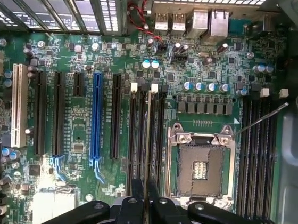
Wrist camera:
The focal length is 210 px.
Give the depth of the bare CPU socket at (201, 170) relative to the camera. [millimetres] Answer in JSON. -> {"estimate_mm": 231}
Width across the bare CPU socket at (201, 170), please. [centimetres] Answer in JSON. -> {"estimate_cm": 4.8}
